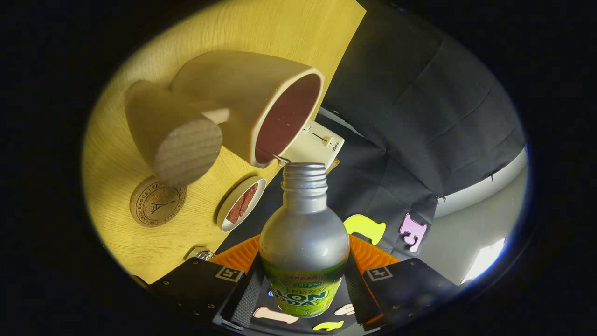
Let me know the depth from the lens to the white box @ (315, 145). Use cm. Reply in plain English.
The z-distance from the camera to the white box @ (315, 145) is 39.0 cm.
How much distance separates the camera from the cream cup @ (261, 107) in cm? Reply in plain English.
In this image, the depth of the cream cup @ (261, 107) is roughly 4.8 cm.
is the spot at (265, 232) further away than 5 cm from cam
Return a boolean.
True
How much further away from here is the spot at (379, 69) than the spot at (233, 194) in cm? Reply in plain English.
Subtracting the depth of the spot at (233, 194) from that of the spot at (379, 69) gives 25.0 cm.
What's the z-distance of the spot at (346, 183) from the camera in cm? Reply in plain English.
From the lens, the spot at (346, 183) is about 79.1 cm away.
